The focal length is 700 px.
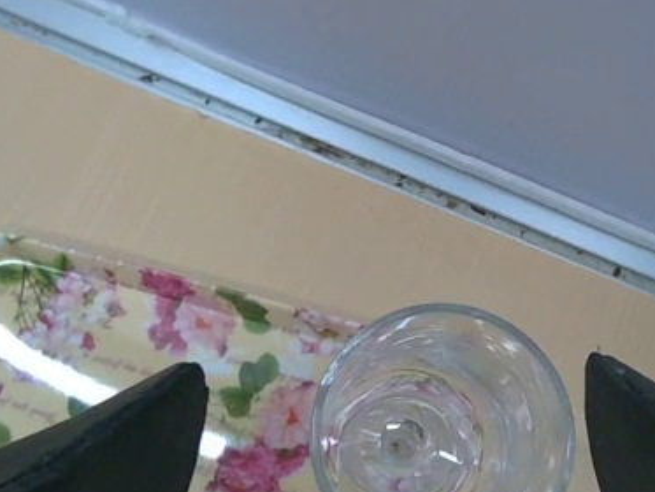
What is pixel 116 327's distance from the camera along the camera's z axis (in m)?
0.381

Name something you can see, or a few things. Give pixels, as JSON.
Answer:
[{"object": "clear stemmed glass", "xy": [439, 434]}]

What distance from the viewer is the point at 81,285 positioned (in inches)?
15.37

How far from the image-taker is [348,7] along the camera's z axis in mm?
329

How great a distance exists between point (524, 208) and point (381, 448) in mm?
162

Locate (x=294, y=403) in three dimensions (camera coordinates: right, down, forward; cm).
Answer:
(-1.7, 8.2, 36.1)

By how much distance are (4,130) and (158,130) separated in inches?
3.45

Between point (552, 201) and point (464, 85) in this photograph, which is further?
point (552, 201)

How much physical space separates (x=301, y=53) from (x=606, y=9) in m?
0.183

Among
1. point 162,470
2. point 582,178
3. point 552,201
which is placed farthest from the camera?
point 552,201

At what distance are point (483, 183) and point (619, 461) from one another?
30.2 cm

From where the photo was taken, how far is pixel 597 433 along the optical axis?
0.131 meters

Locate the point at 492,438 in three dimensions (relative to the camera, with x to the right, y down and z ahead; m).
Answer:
(0.084, 0.098, 0.341)

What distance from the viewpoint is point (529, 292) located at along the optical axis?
373mm

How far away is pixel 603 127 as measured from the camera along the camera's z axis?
0.318m

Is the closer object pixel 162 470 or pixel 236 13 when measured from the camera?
pixel 162 470

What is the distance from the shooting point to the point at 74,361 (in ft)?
1.238

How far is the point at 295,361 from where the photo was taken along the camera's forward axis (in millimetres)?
369
